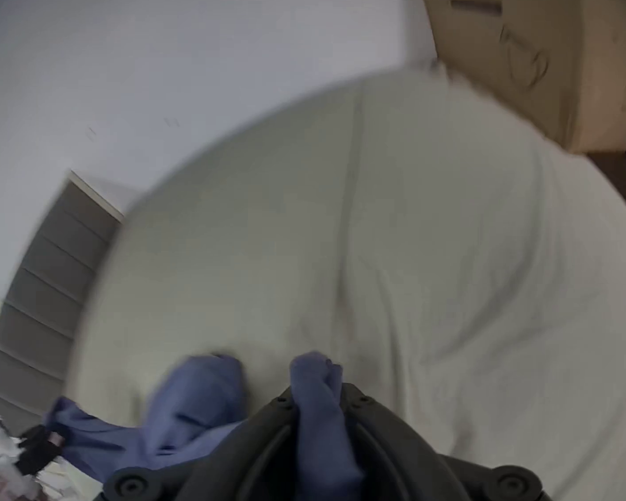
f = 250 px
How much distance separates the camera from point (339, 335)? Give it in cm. approx. 25.0cm
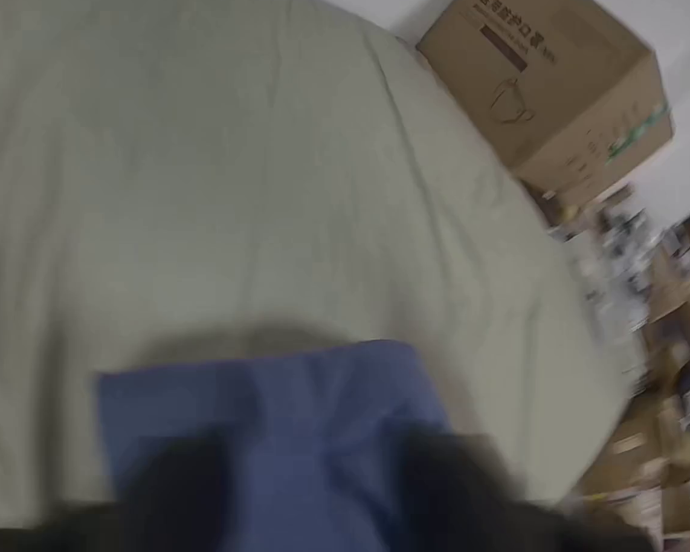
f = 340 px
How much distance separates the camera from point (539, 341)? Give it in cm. approx. 43.5cm
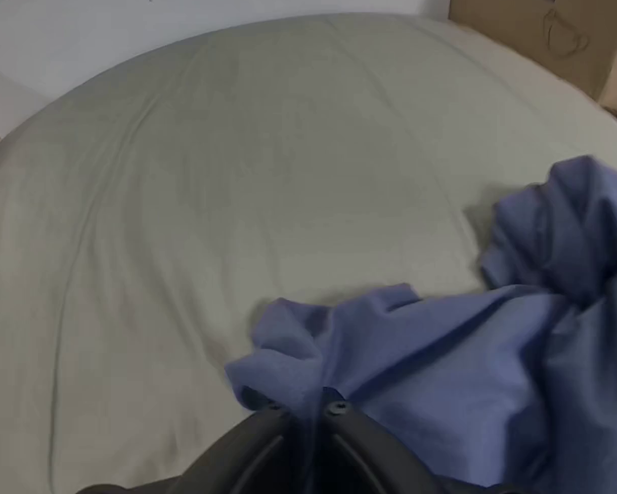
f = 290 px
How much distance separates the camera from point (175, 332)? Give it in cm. approx. 13.3cm
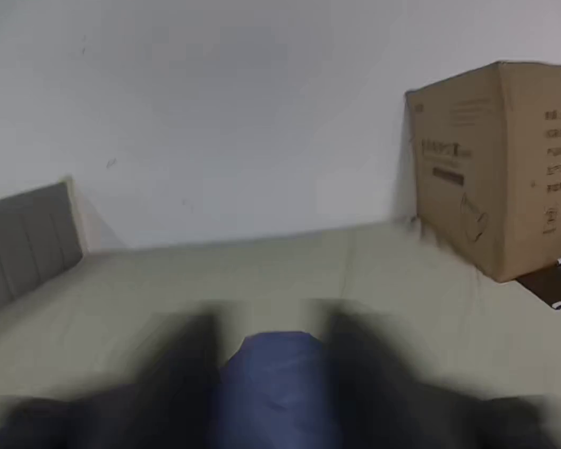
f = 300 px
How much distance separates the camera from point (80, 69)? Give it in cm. approx. 104.9cm
